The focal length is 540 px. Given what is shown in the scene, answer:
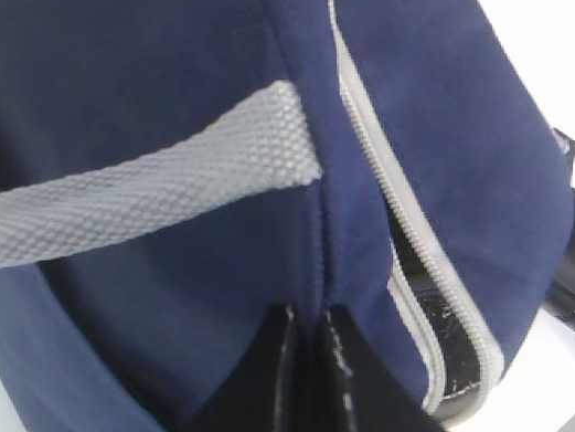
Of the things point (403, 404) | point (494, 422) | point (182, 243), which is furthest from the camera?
point (494, 422)

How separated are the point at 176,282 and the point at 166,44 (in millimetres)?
50

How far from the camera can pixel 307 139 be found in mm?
94

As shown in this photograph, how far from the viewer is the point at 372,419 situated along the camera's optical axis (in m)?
0.080

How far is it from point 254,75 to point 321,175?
2.2 cm

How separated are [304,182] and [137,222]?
32 mm

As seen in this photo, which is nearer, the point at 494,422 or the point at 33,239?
the point at 33,239

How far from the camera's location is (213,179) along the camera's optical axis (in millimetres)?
97

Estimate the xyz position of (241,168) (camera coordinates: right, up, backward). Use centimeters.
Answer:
(-0.8, 0.8, -9.5)

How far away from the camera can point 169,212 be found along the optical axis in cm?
10.0

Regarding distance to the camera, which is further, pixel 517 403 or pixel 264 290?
pixel 517 403

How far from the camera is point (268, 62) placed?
96 mm

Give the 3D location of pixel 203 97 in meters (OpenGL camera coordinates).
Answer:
(-0.016, 0.023, -0.105)

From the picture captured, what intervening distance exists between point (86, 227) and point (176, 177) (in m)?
0.019

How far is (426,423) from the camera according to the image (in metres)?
0.079

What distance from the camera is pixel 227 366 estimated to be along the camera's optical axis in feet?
0.409

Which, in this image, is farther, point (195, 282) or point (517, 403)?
point (517, 403)

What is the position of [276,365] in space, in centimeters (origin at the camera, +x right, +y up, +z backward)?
(-0.2, -2.6, -9.6)

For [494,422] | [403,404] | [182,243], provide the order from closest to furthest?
[403,404]
[182,243]
[494,422]

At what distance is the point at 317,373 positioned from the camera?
0.105 meters

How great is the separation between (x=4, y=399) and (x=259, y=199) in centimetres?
17.9

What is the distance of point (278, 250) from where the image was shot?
0.335 ft
